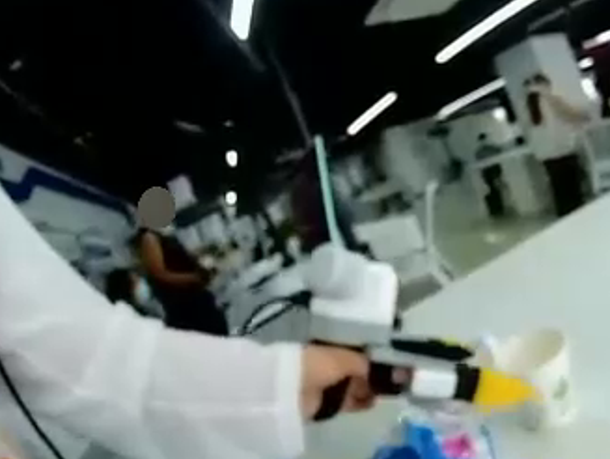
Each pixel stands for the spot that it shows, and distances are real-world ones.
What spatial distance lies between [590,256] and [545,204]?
3.717m

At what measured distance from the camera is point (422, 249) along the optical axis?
6.660ft

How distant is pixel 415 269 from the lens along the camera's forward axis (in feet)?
5.593

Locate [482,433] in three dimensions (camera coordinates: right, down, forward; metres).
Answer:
(0.141, 0.170, 0.271)

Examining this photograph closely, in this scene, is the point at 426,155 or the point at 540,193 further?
the point at 426,155

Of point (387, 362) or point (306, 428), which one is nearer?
point (387, 362)

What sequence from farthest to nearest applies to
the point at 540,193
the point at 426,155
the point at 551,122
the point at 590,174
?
the point at 426,155, the point at 540,193, the point at 551,122, the point at 590,174

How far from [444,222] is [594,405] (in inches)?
183.83

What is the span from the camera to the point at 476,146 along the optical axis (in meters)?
4.519

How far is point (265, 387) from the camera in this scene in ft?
0.918

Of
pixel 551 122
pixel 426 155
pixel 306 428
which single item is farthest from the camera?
pixel 426 155

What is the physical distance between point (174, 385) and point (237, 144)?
4822 mm

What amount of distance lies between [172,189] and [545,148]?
4147mm

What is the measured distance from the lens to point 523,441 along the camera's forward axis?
0.918 ft

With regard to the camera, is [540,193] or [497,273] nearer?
[497,273]

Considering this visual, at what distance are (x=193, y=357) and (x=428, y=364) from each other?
0.184 metres

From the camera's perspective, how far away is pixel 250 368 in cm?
28.9

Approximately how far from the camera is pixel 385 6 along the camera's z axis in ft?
10.129

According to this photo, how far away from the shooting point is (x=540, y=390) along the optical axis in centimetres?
26.4

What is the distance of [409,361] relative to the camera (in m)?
0.276

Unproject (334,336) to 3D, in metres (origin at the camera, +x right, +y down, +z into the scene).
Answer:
(0.021, 0.079, 0.285)

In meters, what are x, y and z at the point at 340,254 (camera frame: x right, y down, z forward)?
(0.026, 0.018, 0.288)

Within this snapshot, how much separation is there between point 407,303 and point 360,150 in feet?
11.803
